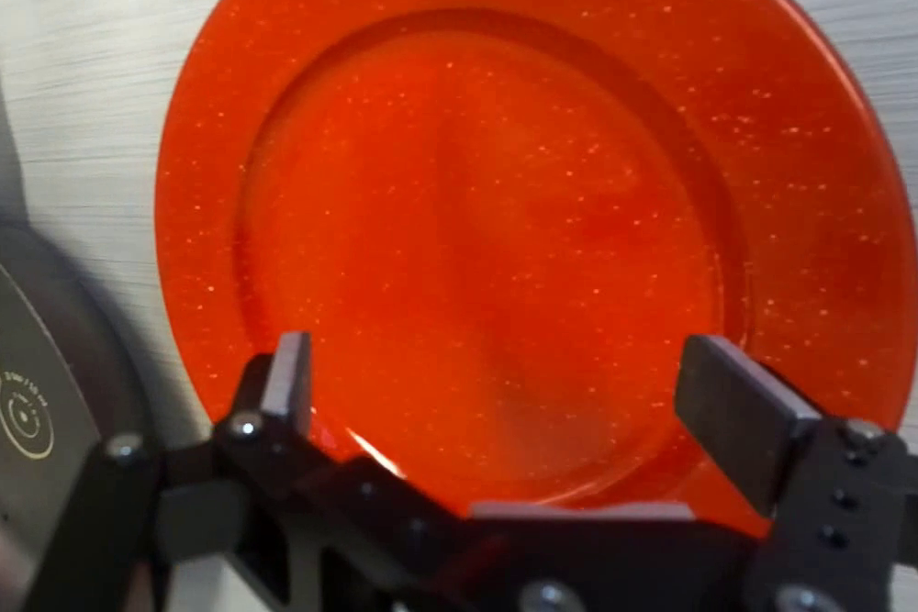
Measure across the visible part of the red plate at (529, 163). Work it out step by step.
True span ≈ 25.9 cm
Edges: (157, 240), (913, 240)
Span in the image = 913 − 157 = 756 px
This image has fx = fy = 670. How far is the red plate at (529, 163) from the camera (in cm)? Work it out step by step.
Depth = focal length × true span ÷ span in the image = 670 × 25.9 ÷ 756 = 23.0 cm
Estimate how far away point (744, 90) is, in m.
0.175
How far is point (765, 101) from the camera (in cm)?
17.2
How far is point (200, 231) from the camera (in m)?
0.288
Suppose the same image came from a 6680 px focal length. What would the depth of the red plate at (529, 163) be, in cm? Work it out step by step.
Depth = focal length × true span ÷ span in the image = 6680 × 25.9 ÷ 756 = 228.9 cm
